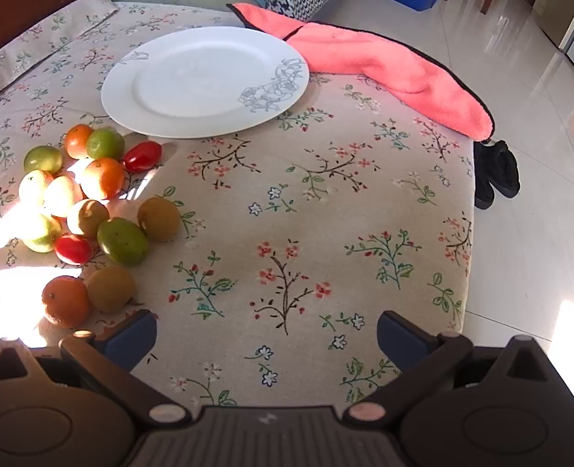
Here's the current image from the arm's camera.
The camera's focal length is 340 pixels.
Question: Check the photo: how much farther is the point at (37, 53) than the point at (202, 175)?
Answer: 77 millimeters

Question: What is the depth value of the point at (83, 294)?
Answer: 172 millimeters

Question: the point at (143, 204) vs the point at (473, 56), which is further away
Answer: the point at (473, 56)

Question: I'd like the distance from the camera to the point at (479, 42).
Answer: 1335 millimeters

Question: How far into the scene is the point at (488, 41), counting from the camera?
Answer: 1380 millimeters

